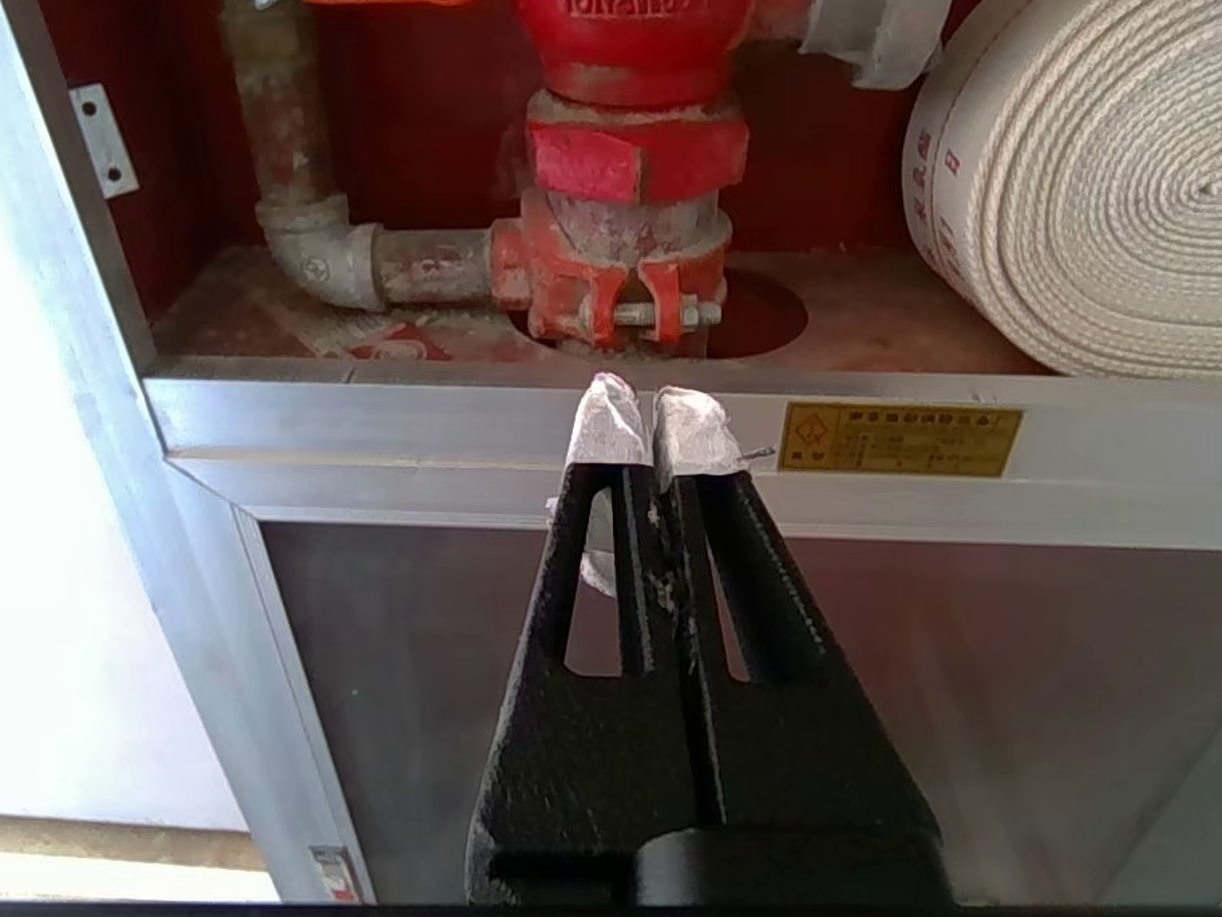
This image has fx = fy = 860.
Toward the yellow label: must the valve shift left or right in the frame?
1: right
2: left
1
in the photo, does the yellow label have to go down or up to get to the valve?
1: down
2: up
2
